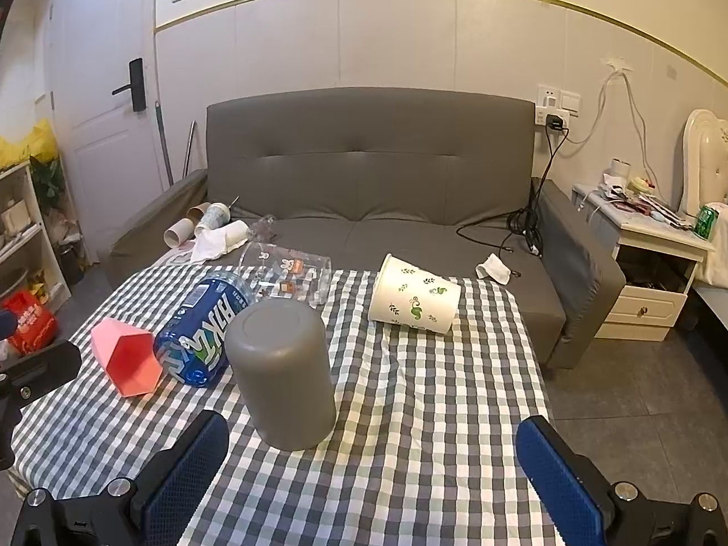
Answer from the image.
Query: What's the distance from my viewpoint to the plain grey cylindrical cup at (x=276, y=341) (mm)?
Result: 205 mm
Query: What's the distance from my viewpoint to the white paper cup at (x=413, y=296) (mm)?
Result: 330 mm
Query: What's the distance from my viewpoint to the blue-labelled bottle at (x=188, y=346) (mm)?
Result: 262 mm
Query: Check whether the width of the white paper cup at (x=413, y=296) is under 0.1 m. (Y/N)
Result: Y
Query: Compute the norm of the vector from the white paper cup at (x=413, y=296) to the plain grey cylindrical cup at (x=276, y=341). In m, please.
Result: 0.162 m
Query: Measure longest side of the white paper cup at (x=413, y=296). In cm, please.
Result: 8.2 cm
